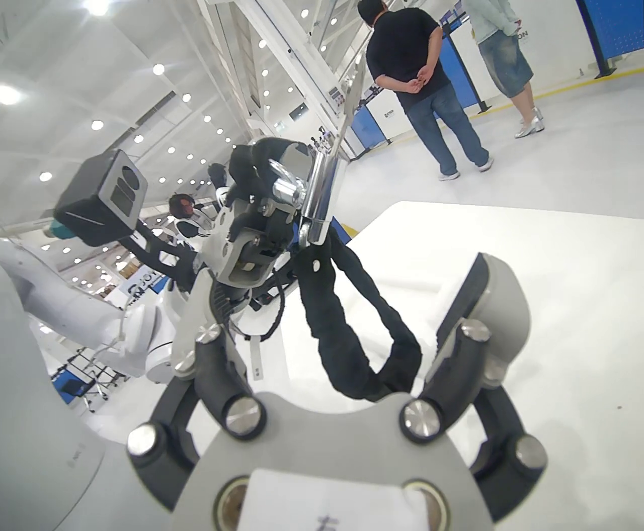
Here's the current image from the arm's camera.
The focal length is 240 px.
Prompt: Could you estimate how far the point at (x=510, y=155) is from the camera? A rough figure will do.
Response: 1.9 meters

Prompt: In terms of distance from the camera, does the point at (x=550, y=48) exceed the point at (x=524, y=404)? Yes or no?
Response: Yes

Prompt: Distance between the point at (x=556, y=157) and the point at (x=510, y=155) please
A rough figure will do.
Response: 0.4 meters

